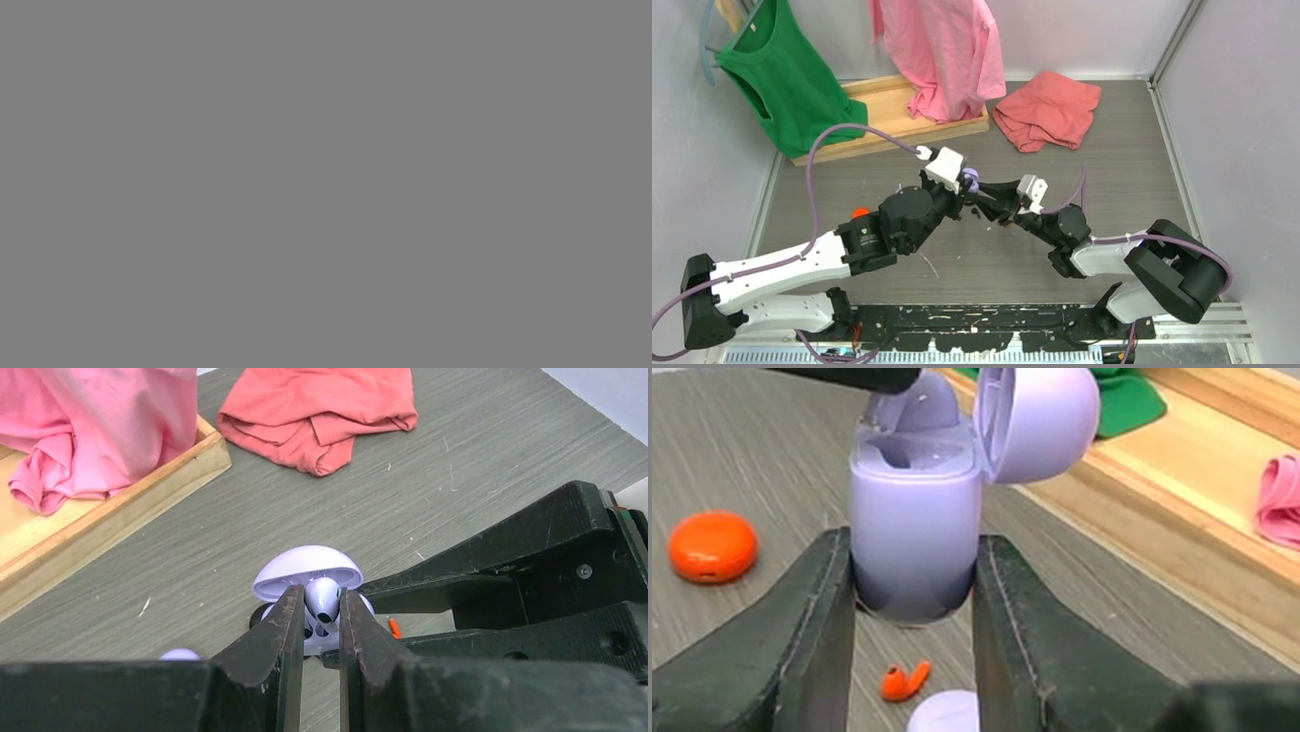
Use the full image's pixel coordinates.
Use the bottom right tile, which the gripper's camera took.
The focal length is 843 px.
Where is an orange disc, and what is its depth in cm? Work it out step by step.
Position in the image: (712, 546)
Opposite edges: (668, 546), (758, 546)
Size in pixels = 758 − 668 = 90 px
Actual size ≈ 4.9 cm
Depth = focal length × actual size ÷ size in pixels = 843 × 4.9 ÷ 90 = 45.9 cm
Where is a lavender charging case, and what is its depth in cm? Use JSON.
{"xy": [913, 510], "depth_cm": 12.0}
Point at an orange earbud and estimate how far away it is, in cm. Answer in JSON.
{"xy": [903, 679], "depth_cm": 40.5}
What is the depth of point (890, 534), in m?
0.122
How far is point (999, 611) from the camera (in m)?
0.105
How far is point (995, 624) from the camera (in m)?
0.102
